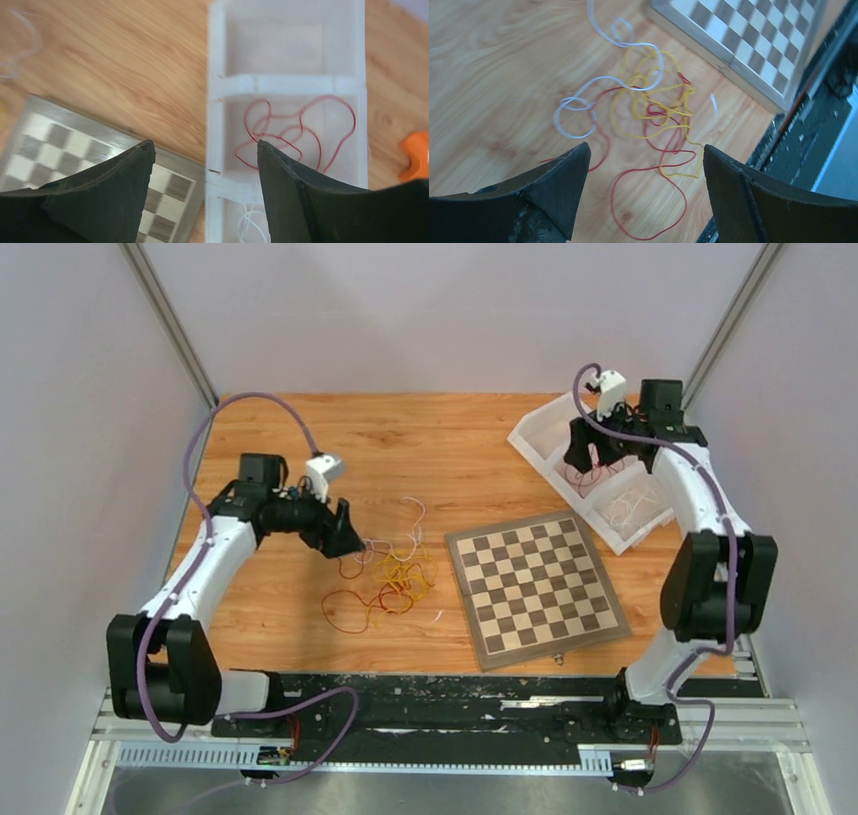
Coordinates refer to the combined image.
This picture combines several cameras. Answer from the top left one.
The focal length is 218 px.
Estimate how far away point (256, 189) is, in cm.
23.9
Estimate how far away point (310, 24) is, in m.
0.324
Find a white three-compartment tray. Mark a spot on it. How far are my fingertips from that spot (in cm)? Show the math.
Where the fingertips would meet: at (203, 146), depth: about 14.9 cm
White three-compartment tray: at (215, 126), depth: about 28.0 cm
Ahead = object depth - fingertip depth = 28.0 - 14.9 = 13.1 cm
Right of the fingertips: about 1.0 cm
Down from the fingertips: about -1.0 cm
Straight-line distance = sqrt(ahead^2 + right^2 + down^2) = sqrt(13.1^2 + 1.0^2 + (-1.0)^2) = 13.2 cm
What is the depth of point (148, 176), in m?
0.137
